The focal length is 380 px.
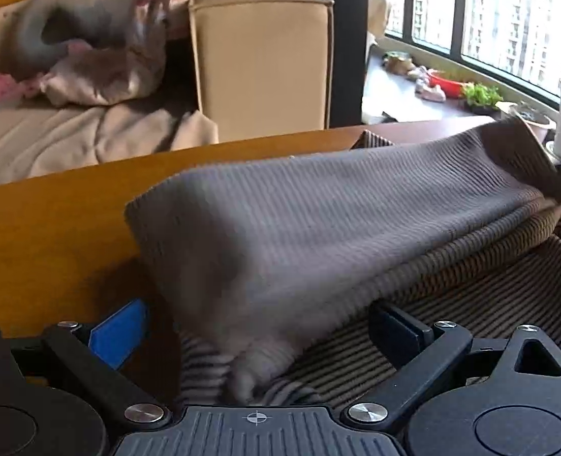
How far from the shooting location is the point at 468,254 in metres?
0.177

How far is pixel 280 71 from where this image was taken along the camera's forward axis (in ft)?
1.996

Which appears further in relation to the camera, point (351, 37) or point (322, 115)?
point (351, 37)

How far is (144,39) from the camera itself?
0.579 metres

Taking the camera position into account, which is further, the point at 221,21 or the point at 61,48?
the point at 61,48

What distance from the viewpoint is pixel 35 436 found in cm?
4.8

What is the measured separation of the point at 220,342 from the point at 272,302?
0.024 meters

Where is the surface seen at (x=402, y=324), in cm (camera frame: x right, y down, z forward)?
(4.0, 3.1, 11.6)

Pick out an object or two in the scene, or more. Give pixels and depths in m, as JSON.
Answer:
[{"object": "sofa", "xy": [0, 150], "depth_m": 0.557}, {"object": "beige armrest", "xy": [265, 58], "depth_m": 0.589}, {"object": "grey-brown ribbed knit garment", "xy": [305, 231], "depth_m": 0.162}, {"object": "wooden table", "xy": [51, 221], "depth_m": 0.250}]

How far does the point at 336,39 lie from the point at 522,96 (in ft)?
5.204

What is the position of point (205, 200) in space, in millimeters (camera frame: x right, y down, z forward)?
(-33, -12, 165)

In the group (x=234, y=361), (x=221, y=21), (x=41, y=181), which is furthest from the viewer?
(x=221, y=21)

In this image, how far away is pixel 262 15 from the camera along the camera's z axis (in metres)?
0.544

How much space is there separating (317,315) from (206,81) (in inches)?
21.36

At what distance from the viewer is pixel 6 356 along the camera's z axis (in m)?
0.069

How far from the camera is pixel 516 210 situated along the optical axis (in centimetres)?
19.3

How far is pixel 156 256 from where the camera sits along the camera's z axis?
16.9 centimetres

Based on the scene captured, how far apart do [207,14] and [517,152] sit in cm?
49.7
